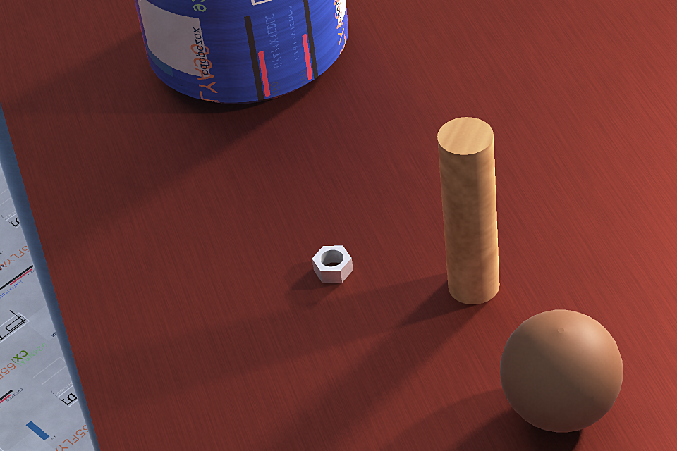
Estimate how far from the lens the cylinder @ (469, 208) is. 22.2 in
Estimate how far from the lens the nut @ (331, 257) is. 24.3 in
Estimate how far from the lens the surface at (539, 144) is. 25.8 in
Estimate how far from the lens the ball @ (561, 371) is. 20.7 in
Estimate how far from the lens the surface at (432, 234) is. 24.6 in
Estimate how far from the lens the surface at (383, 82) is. 27.2 in
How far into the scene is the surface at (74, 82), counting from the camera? 28.0 in
